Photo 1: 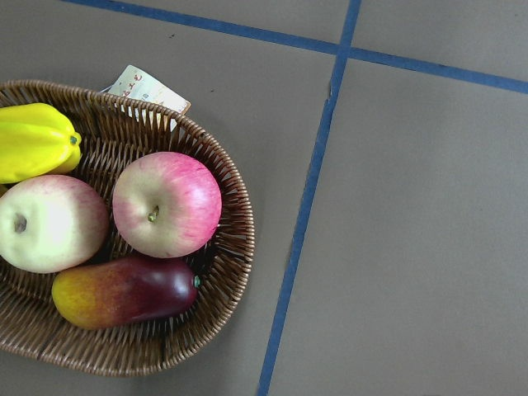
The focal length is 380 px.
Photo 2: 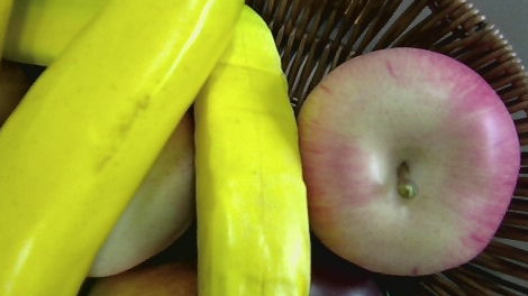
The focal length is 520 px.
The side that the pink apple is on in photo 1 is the left.
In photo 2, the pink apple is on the right.
